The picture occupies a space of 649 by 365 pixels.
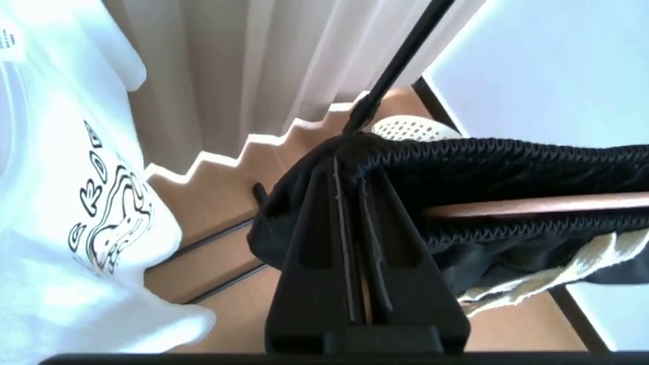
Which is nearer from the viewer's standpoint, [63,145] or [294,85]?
[63,145]

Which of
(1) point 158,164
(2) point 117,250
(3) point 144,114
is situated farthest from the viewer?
(1) point 158,164

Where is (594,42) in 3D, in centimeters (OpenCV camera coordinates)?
(89.9, -46.3, 108.3)

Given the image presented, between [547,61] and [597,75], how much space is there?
0.168m

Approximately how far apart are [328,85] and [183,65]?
1.550ft

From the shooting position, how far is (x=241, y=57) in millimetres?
817

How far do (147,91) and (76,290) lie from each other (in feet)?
2.146

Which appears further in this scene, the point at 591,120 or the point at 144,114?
the point at 591,120

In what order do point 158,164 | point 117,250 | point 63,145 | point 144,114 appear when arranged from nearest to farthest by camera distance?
point 63,145 < point 117,250 < point 144,114 < point 158,164

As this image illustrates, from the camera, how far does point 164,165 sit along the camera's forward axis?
113.9 centimetres

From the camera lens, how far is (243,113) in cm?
104.0

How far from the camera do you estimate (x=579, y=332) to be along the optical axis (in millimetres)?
1401

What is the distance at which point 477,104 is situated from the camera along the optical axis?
1476mm

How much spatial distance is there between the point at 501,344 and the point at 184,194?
1357 millimetres

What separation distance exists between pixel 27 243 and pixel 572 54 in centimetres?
149.0

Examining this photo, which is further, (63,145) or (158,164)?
(158,164)

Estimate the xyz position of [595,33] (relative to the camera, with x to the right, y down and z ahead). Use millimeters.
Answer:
(896, -486, 1075)

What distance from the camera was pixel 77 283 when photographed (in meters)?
0.229

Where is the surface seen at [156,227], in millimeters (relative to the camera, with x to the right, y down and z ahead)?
(-266, 73, 524)

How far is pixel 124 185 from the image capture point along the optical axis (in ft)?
1.238

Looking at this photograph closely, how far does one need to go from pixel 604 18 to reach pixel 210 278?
1524 mm

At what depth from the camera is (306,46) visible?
0.869 meters

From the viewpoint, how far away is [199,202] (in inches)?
46.15
